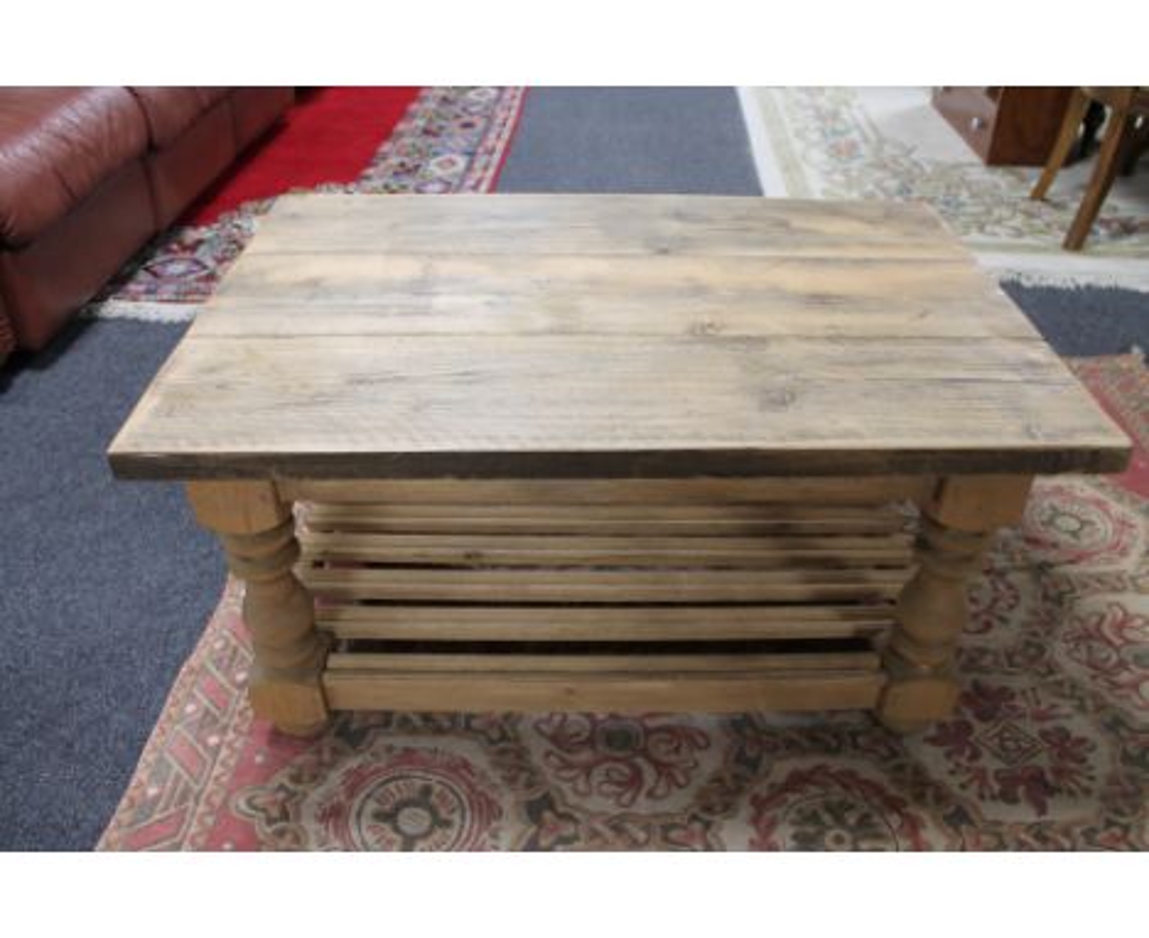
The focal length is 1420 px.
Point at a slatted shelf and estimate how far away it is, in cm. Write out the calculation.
Pixel: (602, 602)
Edge pixels: (317, 602), (892, 602)
Size in pixels = 892 - 317 = 575 px
Actual size ≈ 78.1 cm
Depth = focal length * actual size / size in pixels = 1420 * 78.1 / 575 = 192.9 cm
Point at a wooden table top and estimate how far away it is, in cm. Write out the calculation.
Pixel: (605, 349)
Edge pixels: (177, 349), (1069, 372)
Size in pixels = sqrt((1069 - 177)^2 + (372 - 349)^2) = 892 px
Actual size ≈ 109.5 cm
Depth = focal length * actual size / size in pixels = 1420 * 109.5 / 892 = 174.3 cm
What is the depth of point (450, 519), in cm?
199.7
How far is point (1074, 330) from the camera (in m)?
2.85
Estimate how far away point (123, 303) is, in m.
2.89
